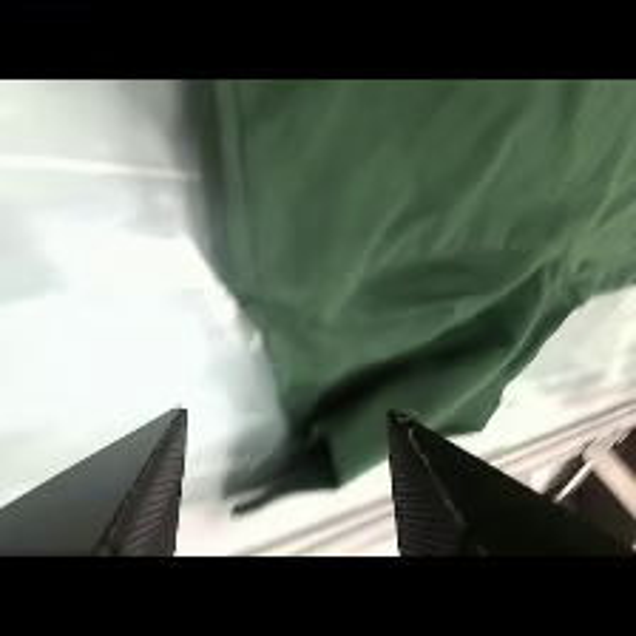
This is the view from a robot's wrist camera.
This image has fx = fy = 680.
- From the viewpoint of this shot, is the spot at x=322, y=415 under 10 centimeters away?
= no
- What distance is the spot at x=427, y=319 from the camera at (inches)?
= 10.6
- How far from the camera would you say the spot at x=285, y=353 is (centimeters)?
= 23.9
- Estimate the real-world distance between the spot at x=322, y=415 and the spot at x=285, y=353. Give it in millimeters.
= 54
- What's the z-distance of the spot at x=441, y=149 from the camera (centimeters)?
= 21.9
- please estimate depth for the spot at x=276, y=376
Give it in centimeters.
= 24.5
